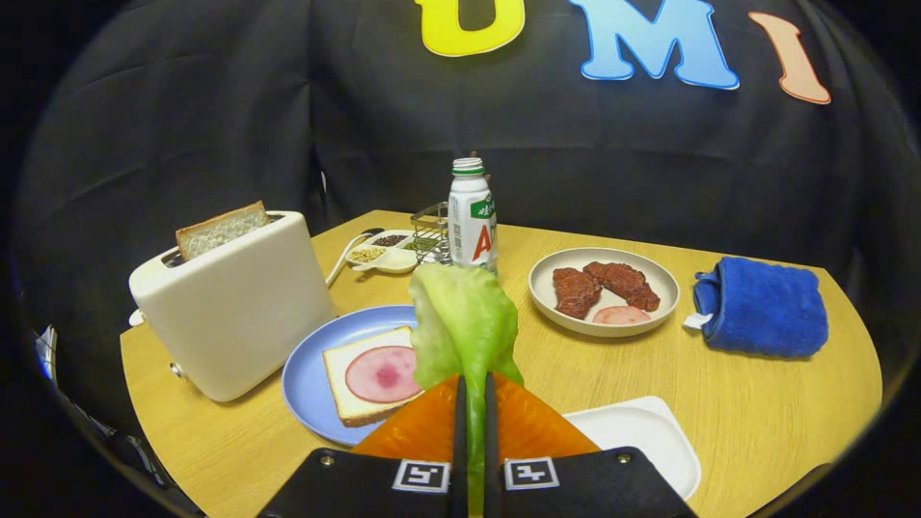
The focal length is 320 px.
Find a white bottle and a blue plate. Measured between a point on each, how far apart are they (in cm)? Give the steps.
White bottle: pixel (472, 217), depth ≈ 38.7 cm
Blue plate: pixel (306, 370), depth ≈ 27.3 cm
Offset across the image ≈ 25.7 cm
Depth offset = 38.7 - 27.3 = 11.4 cm
Straight-line distance = sqrt(offset across the image^2 + depth offset^2) = sqrt(25.7^2 + 11.4^2) = 28.1 cm
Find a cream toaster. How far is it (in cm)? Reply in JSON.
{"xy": [233, 309], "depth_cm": 23.4}
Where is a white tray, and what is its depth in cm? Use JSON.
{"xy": [648, 439], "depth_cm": 18.5}
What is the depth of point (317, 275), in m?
0.346
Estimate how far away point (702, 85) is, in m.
0.424
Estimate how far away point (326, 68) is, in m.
0.733
